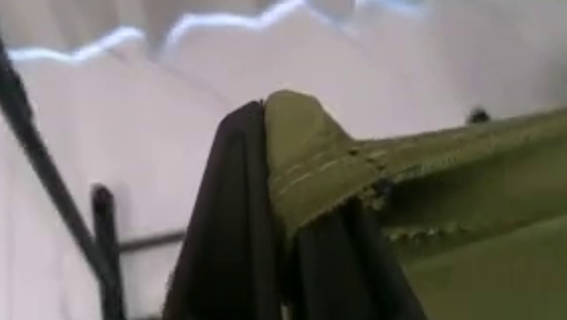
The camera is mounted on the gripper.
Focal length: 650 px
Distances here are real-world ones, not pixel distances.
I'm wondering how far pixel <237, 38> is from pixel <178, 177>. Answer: 0.38 metres
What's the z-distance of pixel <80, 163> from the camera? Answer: 1.22 metres
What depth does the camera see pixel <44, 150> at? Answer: 0.72 metres
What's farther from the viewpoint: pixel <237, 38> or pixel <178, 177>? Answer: Pixel <237, 38>
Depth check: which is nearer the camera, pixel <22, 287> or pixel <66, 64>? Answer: Pixel <22, 287>
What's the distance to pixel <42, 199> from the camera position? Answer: 1.17 metres
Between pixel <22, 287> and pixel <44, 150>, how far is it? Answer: 0.45 metres
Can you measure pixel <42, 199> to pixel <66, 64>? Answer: 0.34 metres
